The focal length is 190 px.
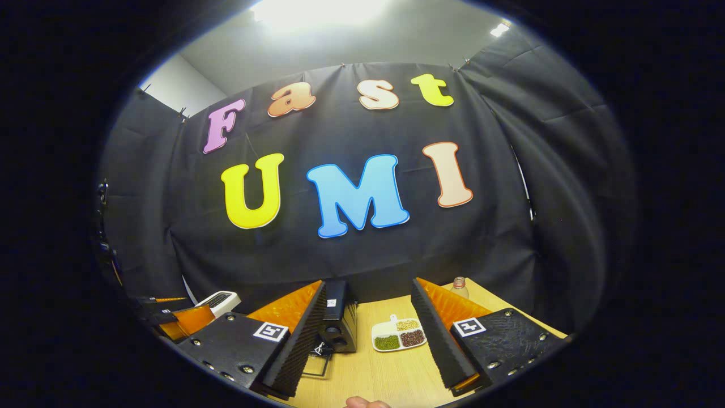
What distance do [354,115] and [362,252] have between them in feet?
2.308

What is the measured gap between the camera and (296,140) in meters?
0.748

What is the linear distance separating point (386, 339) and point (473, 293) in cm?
42.4

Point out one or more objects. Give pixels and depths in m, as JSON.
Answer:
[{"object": "divided food tray", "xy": [399, 334], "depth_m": 0.427}]

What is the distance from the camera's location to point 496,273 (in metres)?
0.702

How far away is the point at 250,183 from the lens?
72.8 centimetres

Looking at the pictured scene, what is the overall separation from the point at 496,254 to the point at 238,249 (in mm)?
1250

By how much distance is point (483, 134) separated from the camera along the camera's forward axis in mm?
780

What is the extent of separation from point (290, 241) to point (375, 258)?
360 mm

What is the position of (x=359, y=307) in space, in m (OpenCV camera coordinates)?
(-0.015, 0.464, 0.646)

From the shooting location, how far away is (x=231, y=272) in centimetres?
63.5

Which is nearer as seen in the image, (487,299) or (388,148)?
(487,299)

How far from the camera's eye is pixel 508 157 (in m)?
0.760

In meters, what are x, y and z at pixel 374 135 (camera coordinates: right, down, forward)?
(0.049, -0.373, 0.757)

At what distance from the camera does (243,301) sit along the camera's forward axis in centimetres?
62.7

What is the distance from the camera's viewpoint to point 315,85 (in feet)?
2.584
